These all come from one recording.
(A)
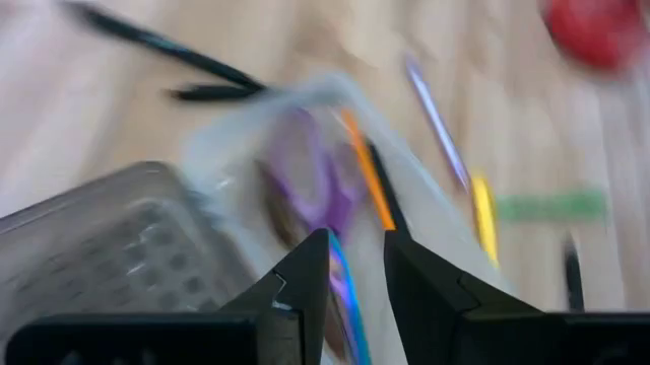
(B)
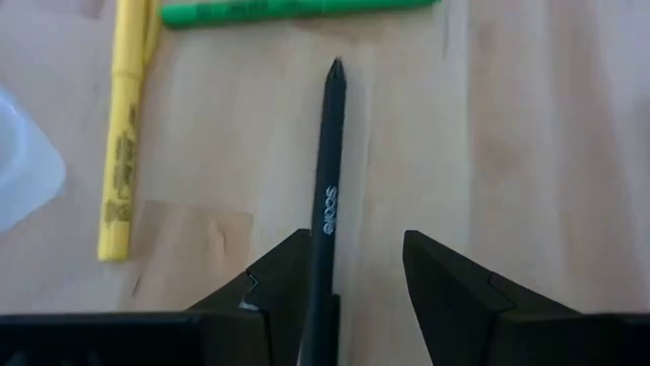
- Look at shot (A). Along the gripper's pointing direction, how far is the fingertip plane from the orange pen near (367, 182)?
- 14 cm
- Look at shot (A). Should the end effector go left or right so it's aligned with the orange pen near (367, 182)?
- right
